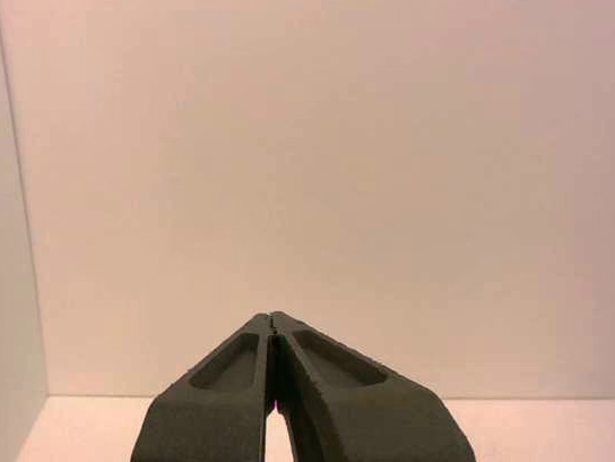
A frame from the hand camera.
The camera depth at pixel (x=235, y=258) is 20 inches.
The camera sees pixel (x=89, y=200) at a depth of 19 inches.
From the viewpoint of this photo, pixel (x=374, y=335) is 23 inches away.
Seen from the camera, pixel (x=149, y=445) lies at a depth of 3 inches.
The straight-line distance between pixel (x=149, y=445) and pixel (x=235, y=258) is 18 inches.
The range from the camera to pixel (x=156, y=78) is 17 inches.
The camera sees pixel (x=19, y=125) at a depth of 17 inches.
The estimated depth of pixel (x=539, y=11) from the camera is 18 inches.
